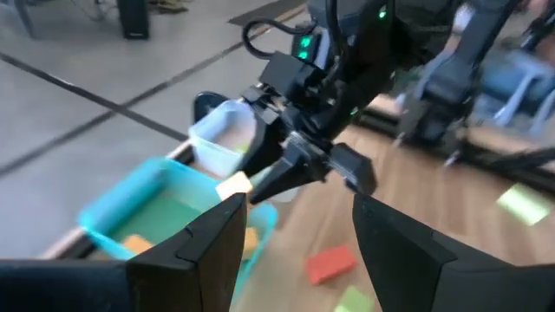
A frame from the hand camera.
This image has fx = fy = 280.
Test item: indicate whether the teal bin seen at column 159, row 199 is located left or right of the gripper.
Left, judging by the image.

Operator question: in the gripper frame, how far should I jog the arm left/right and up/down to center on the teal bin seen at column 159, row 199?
Move the gripper 0.183 m left and 0.137 m down.

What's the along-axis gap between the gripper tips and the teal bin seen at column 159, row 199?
I'd say 0.259 m.

